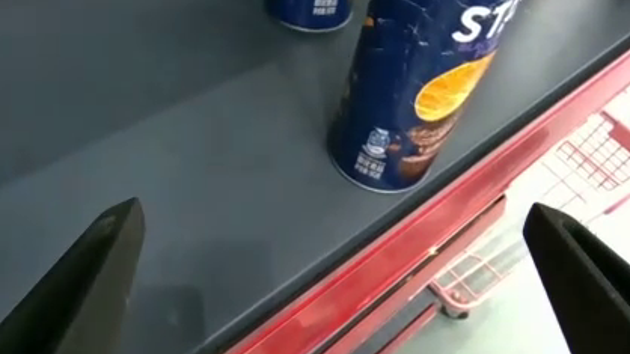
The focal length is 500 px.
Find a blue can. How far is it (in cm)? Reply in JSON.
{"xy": [443, 3], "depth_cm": 19.7}
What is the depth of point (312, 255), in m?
0.27
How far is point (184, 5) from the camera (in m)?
0.35
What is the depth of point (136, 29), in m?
0.34
